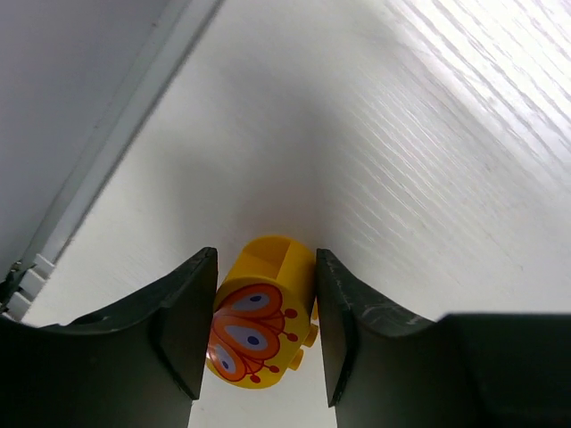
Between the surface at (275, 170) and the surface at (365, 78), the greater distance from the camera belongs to the surface at (275, 170).
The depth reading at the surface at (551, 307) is 13.9cm.
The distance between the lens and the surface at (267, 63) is 12.5cm.
